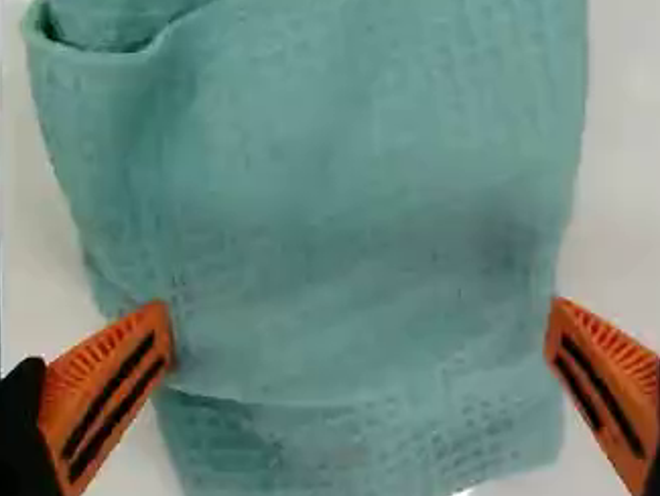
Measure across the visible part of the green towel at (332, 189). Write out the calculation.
Real size: about 17.8 cm
Edges: (54, 169), (567, 207)
Apparent size = sqrt((567 - 54)^2 + (207 - 169)^2) = 514 px
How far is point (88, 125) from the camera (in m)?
0.143
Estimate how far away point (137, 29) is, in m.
0.146
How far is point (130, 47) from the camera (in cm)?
14.7
